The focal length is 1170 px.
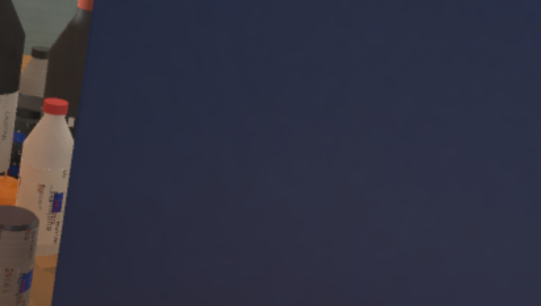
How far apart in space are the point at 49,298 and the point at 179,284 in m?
0.407

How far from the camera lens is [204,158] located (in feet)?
3.223

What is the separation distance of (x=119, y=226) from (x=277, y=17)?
0.223 meters

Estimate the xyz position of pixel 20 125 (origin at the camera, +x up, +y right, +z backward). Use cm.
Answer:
(3.9, -36.3, -169.7)

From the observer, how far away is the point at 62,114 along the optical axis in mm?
1453

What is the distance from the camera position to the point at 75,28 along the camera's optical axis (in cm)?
152.7

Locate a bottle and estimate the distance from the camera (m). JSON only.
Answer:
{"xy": [46, 174], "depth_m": 1.452}

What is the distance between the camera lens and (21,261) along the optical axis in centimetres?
126.6

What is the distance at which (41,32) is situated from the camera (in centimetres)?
242.0

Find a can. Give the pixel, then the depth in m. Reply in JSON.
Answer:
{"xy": [3, 265], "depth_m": 1.258}

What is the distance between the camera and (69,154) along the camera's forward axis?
145.9 cm

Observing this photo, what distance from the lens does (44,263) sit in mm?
1467

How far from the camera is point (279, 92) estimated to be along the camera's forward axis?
3.178 feet

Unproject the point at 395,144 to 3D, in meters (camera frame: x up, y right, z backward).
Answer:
(0.007, 0.106, -0.989)
